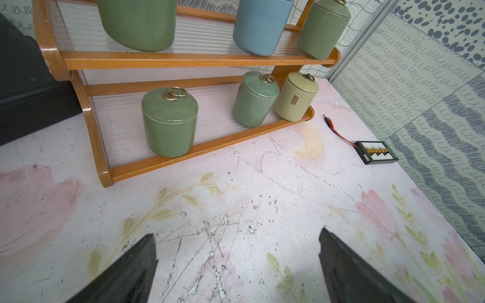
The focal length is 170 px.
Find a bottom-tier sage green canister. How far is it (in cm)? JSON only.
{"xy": [258, 92], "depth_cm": 32.1}
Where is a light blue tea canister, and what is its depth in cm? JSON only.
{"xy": [261, 16], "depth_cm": 22.8}
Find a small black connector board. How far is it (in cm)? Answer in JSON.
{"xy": [374, 152], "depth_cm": 50.3}
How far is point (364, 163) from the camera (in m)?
0.486
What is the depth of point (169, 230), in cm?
24.0
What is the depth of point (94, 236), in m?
0.210
